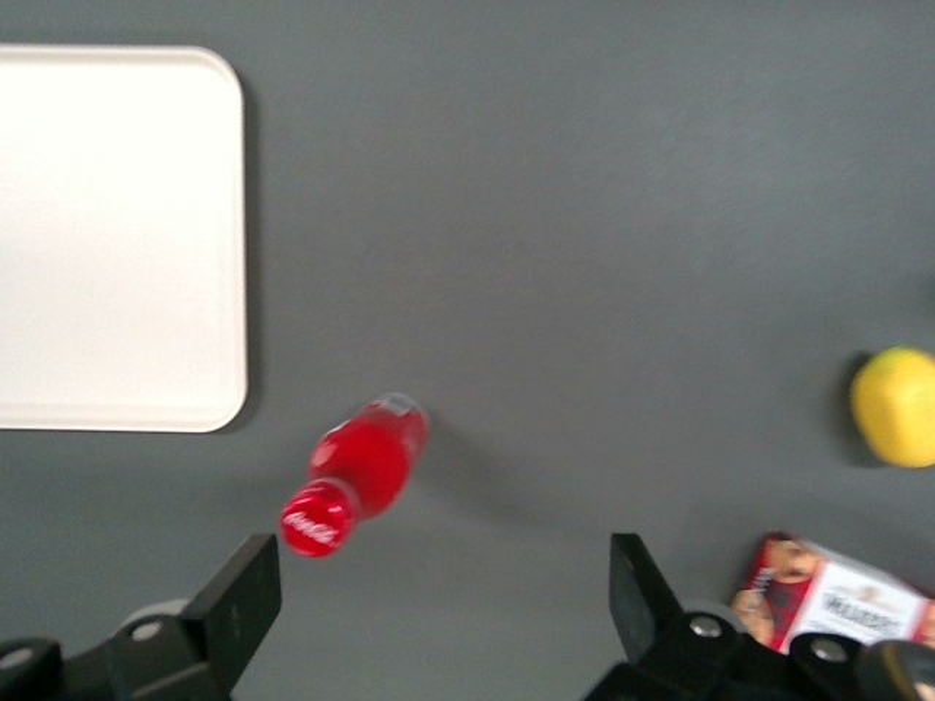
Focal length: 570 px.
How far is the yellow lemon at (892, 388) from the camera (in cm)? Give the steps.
Real size ~ 7.9 cm
Edge pixels: (892, 348), (892, 463)
Size in the image = 463 - 348 = 115 px
Distance from the camera = focal length * real size / size in the image = 570 * 7.9 / 115 = 39.2 cm
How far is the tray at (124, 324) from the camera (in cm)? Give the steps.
Real size ~ 27.2 cm
Edge pixels: (123, 47), (123, 430)
Size in the image = 430 - 47 = 383 px
Distance from the camera = focal length * real size / size in the image = 570 * 27.2 / 383 = 40.5 cm
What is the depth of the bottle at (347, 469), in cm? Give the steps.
Real size ~ 4.9 cm
Edge pixels: (319, 441), (385, 507)
Size in the image = sqrt((385 - 319)**2 + (507 - 441)**2) = 93 px
Distance from the camera = focal length * real size / size in the image = 570 * 4.9 / 93 = 30.0 cm
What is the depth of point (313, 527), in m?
0.23
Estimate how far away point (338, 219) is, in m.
0.40
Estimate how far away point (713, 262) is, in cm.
40.3
